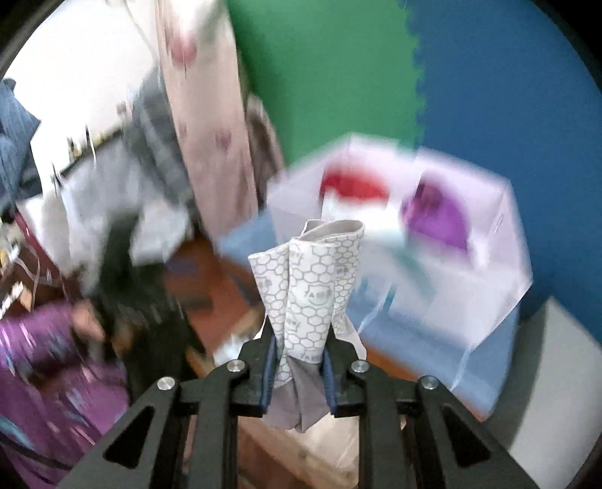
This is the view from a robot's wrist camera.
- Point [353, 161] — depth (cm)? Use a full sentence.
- From the lens, point [353, 161] is about 39.9 centimetres away.
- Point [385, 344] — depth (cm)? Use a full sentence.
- From the lens, point [385, 344] is about 23.5 centimetres away.
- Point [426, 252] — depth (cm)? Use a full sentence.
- From the lens, point [426, 252] is about 18.5 centimetres away.
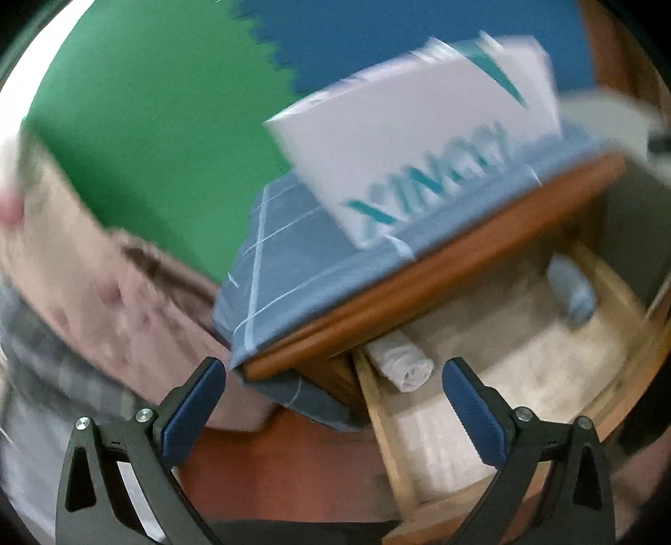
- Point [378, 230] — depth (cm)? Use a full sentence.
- From the lens, point [378, 230] is about 19.9 centimetres away.
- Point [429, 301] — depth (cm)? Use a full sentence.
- From the lens, point [429, 301] is about 18.5 centimetres away.
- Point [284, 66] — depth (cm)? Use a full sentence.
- From the lens, point [284, 66] is about 37.7 centimetres away.
